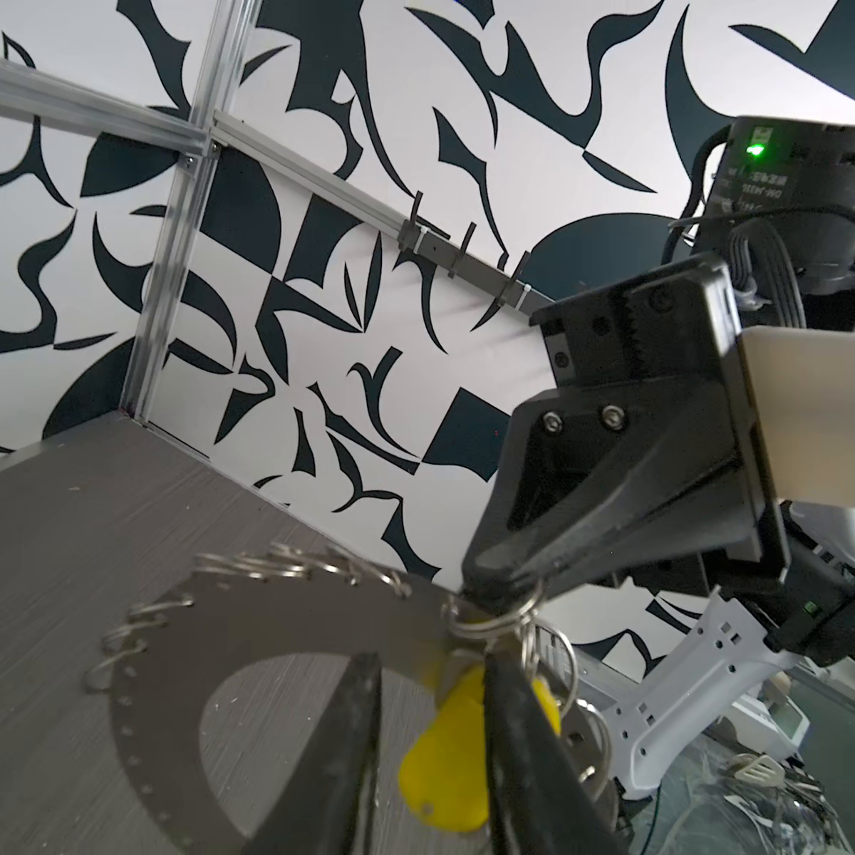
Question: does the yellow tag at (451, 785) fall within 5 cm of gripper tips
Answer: Yes

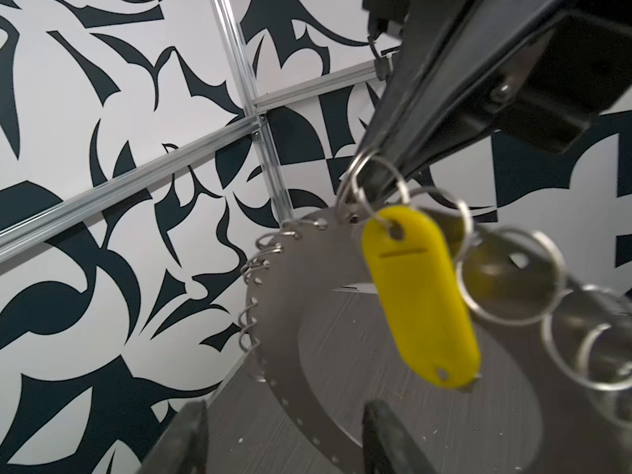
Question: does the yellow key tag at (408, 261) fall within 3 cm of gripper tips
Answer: No

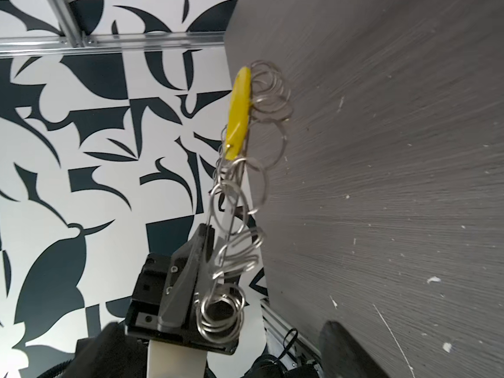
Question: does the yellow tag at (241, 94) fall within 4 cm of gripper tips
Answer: No

